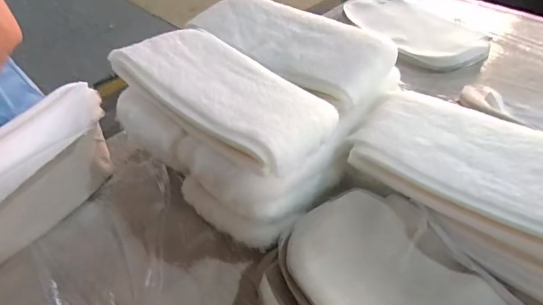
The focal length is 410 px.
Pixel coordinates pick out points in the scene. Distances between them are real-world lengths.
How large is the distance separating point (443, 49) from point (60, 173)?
3.208 feet

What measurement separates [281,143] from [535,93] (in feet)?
2.523

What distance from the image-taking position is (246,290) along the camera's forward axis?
0.707m

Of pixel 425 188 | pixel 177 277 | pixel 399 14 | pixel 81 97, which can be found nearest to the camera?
pixel 425 188

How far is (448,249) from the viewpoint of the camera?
2.199 feet

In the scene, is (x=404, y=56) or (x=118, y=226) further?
(x=404, y=56)

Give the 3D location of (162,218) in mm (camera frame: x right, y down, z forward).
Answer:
(-214, 129, 805)

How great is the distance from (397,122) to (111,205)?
0.580 m

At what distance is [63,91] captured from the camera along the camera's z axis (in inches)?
30.71

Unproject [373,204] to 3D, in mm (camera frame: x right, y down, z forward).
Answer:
(169, 86, 684)

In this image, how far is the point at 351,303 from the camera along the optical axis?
0.574m

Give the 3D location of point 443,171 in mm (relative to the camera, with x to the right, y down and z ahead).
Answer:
(268, 30, 645)

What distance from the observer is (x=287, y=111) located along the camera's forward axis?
694mm

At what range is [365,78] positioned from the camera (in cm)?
77.4

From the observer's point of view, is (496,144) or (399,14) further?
(399,14)

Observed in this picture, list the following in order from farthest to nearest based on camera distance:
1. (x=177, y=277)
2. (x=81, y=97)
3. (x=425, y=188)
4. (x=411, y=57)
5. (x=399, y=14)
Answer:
(x=399, y=14), (x=411, y=57), (x=81, y=97), (x=177, y=277), (x=425, y=188)

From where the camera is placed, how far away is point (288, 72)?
2.643 ft

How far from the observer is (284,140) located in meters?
0.635

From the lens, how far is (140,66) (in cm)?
80.1

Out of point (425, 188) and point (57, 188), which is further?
point (57, 188)

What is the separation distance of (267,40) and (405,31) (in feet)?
2.024

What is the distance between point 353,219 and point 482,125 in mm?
281

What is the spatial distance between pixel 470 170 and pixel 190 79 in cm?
51.2
